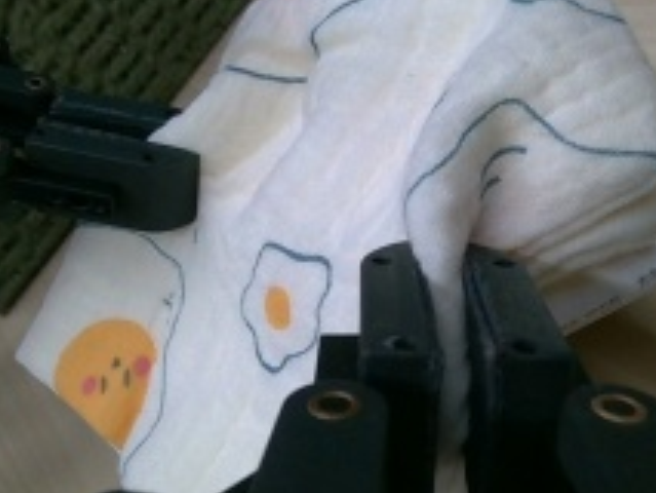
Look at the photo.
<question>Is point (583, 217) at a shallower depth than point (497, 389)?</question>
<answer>nope</answer>
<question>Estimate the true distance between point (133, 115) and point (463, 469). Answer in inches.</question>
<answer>My estimate is 5.6 inches.</answer>
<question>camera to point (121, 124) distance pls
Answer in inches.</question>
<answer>It's about 7.5 inches away.</answer>
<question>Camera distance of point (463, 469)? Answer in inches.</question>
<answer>3.4 inches or so.</answer>
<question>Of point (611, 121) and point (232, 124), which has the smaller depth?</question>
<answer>Looks like point (611, 121).</answer>
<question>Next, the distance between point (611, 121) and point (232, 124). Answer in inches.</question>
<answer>It's about 4.3 inches.</answer>
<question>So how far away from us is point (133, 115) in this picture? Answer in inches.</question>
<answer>7.5 inches.</answer>
